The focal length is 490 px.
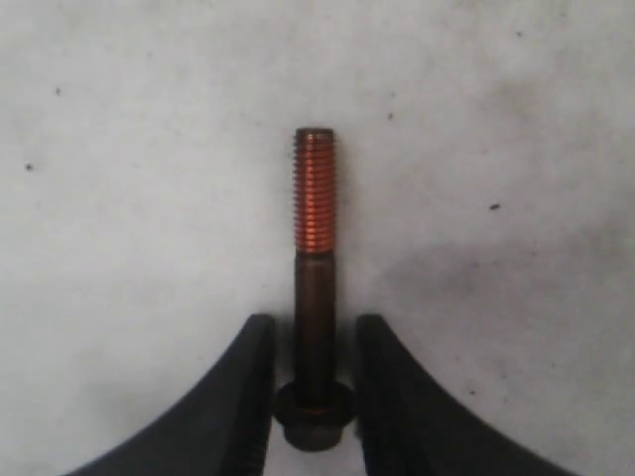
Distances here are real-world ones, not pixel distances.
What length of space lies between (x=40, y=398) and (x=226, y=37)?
0.109m

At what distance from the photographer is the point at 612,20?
0.098m

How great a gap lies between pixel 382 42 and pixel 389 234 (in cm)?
4.3

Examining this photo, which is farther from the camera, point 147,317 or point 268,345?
point 147,317

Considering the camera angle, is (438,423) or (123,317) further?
(123,317)

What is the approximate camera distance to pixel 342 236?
115 millimetres

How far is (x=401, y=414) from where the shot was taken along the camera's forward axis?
7.6 centimetres

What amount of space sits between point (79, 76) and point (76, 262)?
0.045 metres

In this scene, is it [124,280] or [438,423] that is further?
[124,280]

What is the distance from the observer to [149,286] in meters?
0.122

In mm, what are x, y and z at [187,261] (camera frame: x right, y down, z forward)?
(-33, 11, 119)

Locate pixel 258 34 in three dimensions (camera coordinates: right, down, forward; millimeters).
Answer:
(-13, -39, 103)

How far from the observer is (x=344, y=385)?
0.384 feet

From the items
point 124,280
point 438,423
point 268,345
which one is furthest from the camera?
point 124,280

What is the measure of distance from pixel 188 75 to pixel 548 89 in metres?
0.077

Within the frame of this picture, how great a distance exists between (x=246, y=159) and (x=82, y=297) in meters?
0.057

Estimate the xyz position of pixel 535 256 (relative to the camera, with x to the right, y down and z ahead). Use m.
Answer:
(0.051, 0.009, 0.114)

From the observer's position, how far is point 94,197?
11.6cm

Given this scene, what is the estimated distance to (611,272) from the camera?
4.49 inches

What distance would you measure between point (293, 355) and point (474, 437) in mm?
63

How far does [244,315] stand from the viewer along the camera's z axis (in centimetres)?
12.3

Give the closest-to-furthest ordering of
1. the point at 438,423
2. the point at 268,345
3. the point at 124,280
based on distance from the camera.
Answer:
1. the point at 438,423
2. the point at 268,345
3. the point at 124,280

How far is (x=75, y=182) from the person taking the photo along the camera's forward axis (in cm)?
11.5
